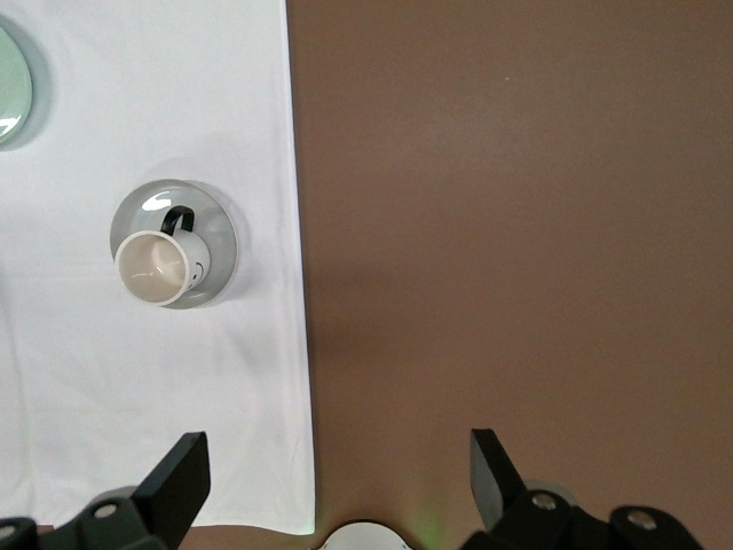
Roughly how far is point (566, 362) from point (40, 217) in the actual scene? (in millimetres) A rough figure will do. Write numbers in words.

seven hundred ninety-two millimetres

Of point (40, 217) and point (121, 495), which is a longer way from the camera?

point (40, 217)

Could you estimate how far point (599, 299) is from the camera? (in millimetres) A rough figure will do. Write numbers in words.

six hundred fourteen millimetres

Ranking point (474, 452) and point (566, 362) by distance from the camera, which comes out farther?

point (566, 362)

